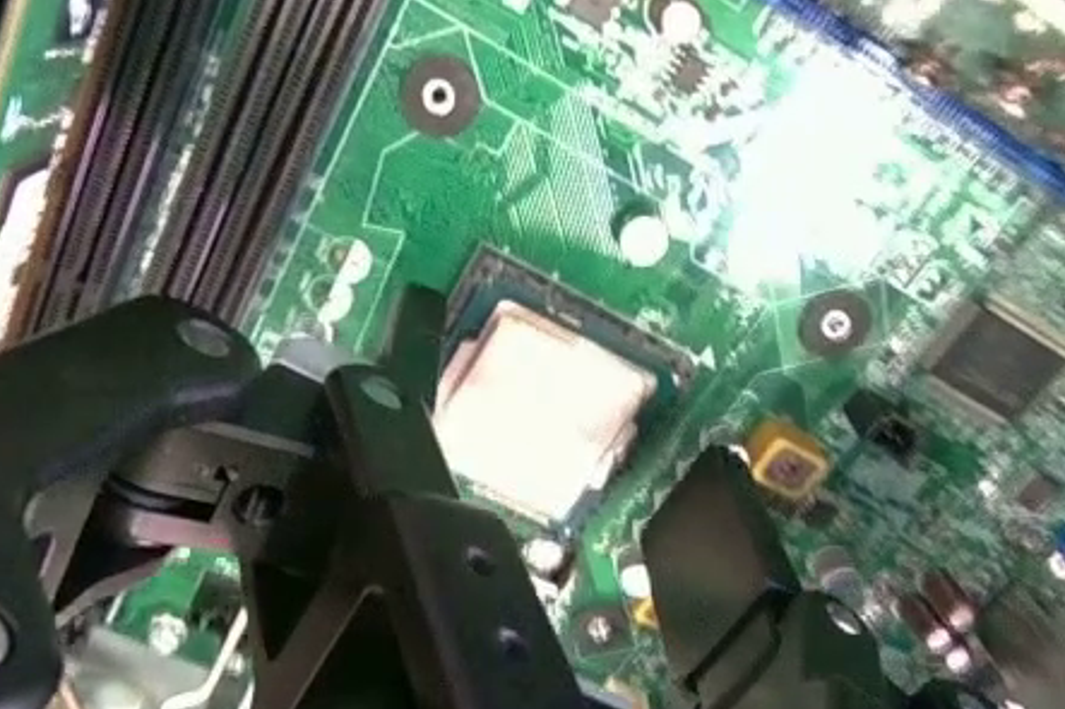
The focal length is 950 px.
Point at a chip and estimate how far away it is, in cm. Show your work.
Location: (991, 361)
Edges: (965, 406), (1023, 318)
Apparent size = √((1023 - 965)² + (406 - 318)²) = 105 px
Real size ≈ 1.7 cm
Depth = focal length · real size / apparent size = 950 · 1.7 / 105 = 15.4 cm
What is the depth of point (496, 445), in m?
0.17
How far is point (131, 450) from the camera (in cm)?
8.9
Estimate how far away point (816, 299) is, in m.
0.16
